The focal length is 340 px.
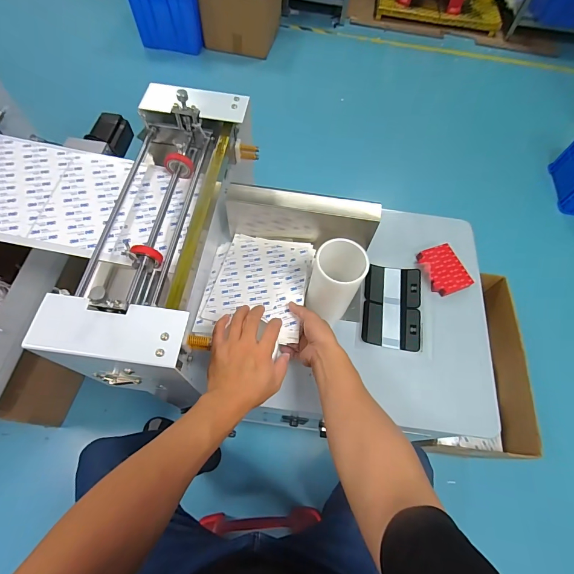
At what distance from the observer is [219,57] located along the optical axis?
6.441 feet

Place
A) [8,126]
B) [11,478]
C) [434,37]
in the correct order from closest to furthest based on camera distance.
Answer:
[11,478]
[8,126]
[434,37]

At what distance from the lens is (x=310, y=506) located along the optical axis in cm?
105.2

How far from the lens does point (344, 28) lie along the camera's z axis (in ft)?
7.193

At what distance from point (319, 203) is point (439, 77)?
2.169m

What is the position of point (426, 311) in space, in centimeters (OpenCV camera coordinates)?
(29.4, 5.2, 71.4)

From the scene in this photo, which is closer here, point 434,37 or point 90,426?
point 90,426

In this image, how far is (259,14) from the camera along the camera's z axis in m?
1.905

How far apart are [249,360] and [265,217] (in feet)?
1.231

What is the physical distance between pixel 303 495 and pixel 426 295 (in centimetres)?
75.9

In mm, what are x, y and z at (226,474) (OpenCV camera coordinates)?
(-190, 592, 1071)

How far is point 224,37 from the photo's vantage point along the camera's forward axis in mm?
1966

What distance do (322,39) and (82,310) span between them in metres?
2.470

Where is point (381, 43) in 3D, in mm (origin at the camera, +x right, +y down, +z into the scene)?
(615, -1585, 2206)

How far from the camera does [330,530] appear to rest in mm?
544

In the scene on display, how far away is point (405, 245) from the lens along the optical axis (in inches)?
31.37

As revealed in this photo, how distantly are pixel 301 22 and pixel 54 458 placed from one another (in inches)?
103.97

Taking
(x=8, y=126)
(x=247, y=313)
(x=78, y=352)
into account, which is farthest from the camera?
(x=8, y=126)

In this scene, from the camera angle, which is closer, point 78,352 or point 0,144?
point 78,352

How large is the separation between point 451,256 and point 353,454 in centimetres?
53.0

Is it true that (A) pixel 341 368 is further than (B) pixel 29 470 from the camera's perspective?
No

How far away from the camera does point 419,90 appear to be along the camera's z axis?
2.256 m

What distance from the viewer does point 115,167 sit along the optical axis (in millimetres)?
612
